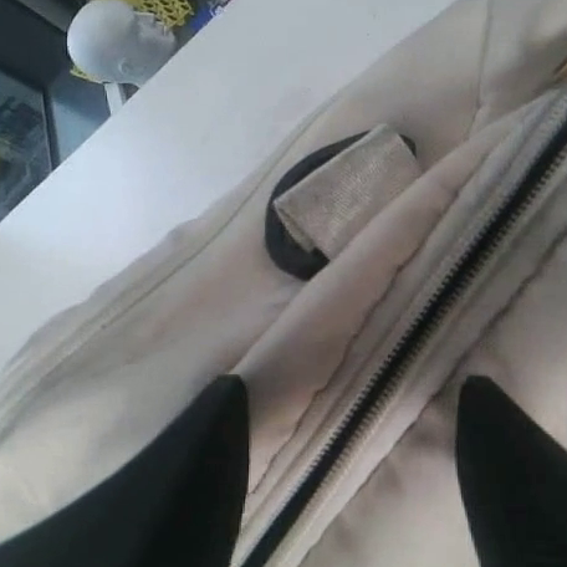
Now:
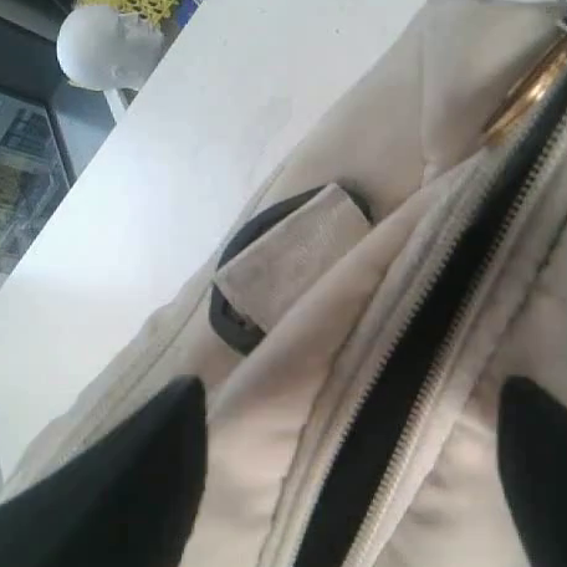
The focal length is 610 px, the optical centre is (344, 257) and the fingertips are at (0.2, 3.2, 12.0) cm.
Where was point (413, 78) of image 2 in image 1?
[480, 24]
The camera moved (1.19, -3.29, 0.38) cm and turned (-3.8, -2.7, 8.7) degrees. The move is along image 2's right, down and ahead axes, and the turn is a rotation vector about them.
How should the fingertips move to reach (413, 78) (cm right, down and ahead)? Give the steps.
Match in image 1: (480, 24)
Lens distortion: small
Without the rotation = (480, 24) rotated by (3.8, 2.7, -8.7) degrees = (473, -47)
Parallax in y = -47 − 78 = -125 px
Pixels from centre = -47 − 257 = -304 px
Depth = (focal length × move down − pixels from centre × move ahead) / parallax = (610 × (-3.29) − (-304) × 0.38) / (-125) = (-2006.9 − (-115.52)) / (-125) = -1891.38 / (-125) = 15.1 cm
Right of the camera = (x − centre x) × depth / focal length = (413 − 344) × 15.1 / 610 = 1.7 cm
Down from the camera = (y − centre y) × depth / focal length = (78 − 257) × 15.1 / 610 = -4.4 cm
From the fingertips = (right, down, depth) − fingertips = (1.7, -4.4, 15.1) − (0.2, 3.2, 12.0) = (1.5, -7.6, 3.1) cm
If I closed now, would that point be between the fingertips? no
